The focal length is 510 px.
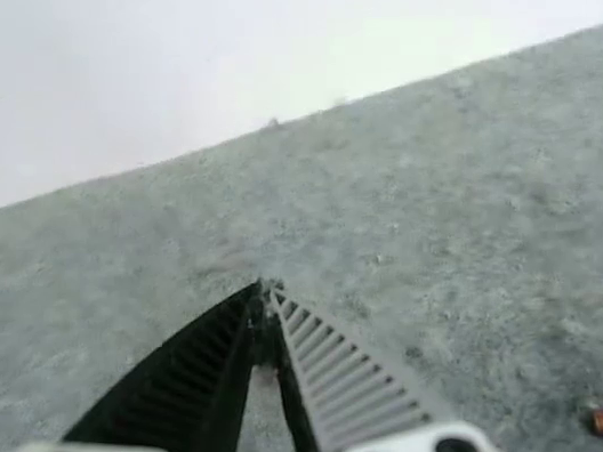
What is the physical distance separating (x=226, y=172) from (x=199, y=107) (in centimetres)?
8.3

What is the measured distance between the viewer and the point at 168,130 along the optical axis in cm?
52.7

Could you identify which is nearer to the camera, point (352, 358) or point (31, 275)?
point (352, 358)

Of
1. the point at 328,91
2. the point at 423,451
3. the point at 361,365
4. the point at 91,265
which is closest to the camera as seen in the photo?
the point at 423,451

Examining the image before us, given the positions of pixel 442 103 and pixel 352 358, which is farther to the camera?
pixel 442 103

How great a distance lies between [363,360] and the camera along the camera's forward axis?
0.336 feet

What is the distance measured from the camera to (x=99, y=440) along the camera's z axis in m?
0.082

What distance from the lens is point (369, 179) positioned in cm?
41.8

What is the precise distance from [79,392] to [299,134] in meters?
0.297

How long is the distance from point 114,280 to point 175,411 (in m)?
0.340

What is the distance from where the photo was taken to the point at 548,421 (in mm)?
233

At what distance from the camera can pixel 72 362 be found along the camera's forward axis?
0.350 m

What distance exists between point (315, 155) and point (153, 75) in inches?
6.92

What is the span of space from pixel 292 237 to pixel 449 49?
26.6 centimetres

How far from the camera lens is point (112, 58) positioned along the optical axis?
47.5 centimetres

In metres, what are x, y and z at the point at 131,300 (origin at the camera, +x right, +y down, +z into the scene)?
(-0.126, 0.055, 0.380)

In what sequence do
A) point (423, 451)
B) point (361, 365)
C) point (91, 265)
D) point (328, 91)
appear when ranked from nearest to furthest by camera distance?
point (423, 451) < point (361, 365) < point (91, 265) < point (328, 91)

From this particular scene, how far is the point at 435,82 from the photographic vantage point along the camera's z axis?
0.507 m

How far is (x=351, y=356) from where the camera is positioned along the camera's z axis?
102 mm

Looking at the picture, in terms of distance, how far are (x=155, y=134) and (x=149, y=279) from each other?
0.634ft

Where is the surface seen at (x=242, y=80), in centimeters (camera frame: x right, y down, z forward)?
(-5.8, -14.3, 50.4)

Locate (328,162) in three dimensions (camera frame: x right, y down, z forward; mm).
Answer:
(24, -56, 452)

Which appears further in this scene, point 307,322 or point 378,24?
point 378,24
